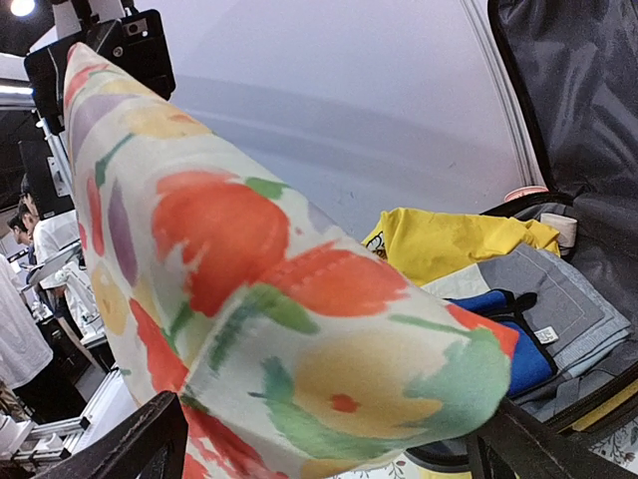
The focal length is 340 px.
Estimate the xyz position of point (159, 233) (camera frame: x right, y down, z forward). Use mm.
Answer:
(-40, -1, 77)

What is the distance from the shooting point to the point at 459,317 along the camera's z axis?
71 millimetres

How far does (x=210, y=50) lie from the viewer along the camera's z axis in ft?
2.042

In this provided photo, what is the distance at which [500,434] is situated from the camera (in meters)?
0.071

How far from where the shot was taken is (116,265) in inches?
3.86

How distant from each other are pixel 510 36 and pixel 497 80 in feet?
0.696

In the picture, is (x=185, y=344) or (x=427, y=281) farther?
(x=427, y=281)

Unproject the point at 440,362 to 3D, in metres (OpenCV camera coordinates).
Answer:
(0.024, 0.025, 0.062)

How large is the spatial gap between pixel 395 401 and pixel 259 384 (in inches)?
1.25

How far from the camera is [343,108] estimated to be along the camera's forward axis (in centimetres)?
68.0

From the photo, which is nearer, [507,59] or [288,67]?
[507,59]

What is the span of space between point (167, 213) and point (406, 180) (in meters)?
0.708

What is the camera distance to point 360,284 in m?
0.070

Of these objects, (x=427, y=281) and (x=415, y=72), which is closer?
(x=427, y=281)

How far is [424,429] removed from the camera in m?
0.062

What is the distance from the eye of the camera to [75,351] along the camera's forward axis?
2937 mm

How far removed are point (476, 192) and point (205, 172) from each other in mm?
791
